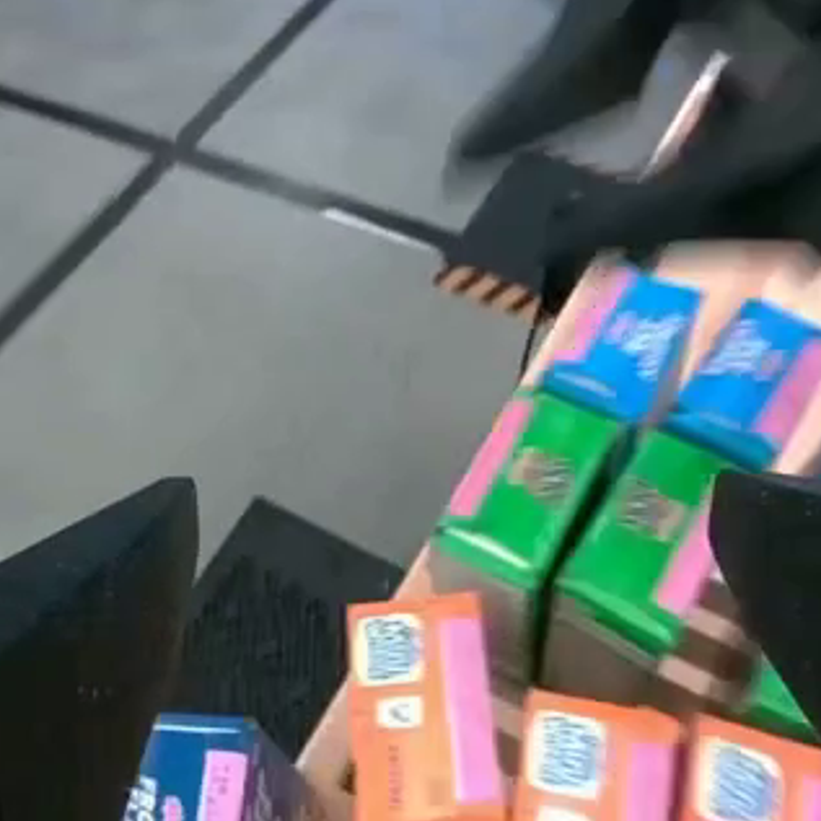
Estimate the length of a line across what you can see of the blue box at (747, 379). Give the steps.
Real size ≈ 3.8 cm
Endpoints: (708, 356), (802, 411)
Size in pixels = √((802 − 708)² + (411 − 356)²) = 109 px
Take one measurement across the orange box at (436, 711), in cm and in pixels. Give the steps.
Real size ≈ 4.3 cm
Endpoints: (351, 718), (491, 708)
Size in pixels = √((491 − 351)² + (718 − 708)²) = 140 px
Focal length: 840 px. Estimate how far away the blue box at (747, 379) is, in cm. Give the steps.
Distance = focal length × real size / size in pixels = 840 × 3.8 / 109 = 29.3 cm
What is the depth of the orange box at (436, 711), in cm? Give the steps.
Distance = focal length × real size / size in pixels = 840 × 4.3 / 140 = 25.8 cm
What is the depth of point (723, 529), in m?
0.11
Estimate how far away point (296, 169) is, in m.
2.12
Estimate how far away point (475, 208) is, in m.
1.99
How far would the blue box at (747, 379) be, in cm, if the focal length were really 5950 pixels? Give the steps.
Distance = focal length × real size / size in pixels = 5950 × 3.8 / 109 = 207.4 cm
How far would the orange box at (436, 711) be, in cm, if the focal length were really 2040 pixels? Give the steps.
Distance = focal length × real size / size in pixels = 2040 × 4.3 / 140 = 62.7 cm
